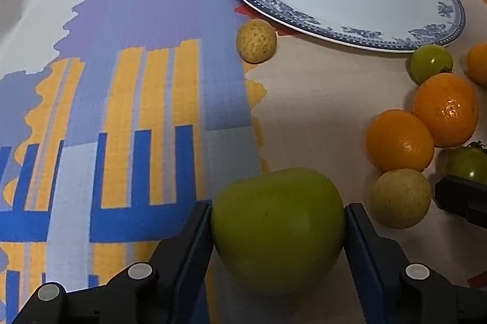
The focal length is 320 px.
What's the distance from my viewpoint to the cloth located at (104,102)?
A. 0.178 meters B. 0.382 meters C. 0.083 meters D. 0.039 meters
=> A.
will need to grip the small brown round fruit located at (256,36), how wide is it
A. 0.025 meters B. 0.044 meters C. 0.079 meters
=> A.
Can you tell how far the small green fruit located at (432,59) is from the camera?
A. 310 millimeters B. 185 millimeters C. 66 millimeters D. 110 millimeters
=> B.
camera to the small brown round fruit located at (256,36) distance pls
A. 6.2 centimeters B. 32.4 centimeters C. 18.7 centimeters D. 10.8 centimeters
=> C.
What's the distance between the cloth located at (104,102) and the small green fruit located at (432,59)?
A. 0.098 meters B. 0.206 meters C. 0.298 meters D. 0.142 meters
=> B.
